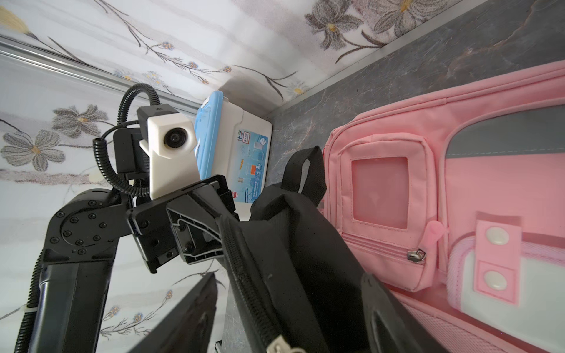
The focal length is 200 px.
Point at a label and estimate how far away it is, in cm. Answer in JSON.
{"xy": [246, 173], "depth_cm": 55.2}
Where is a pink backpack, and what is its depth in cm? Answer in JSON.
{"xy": [444, 200], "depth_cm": 18.5}
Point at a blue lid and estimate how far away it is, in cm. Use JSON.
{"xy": [209, 114], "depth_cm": 50.6}
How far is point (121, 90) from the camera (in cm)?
58.8
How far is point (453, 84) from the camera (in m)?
0.235
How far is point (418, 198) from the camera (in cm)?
20.2
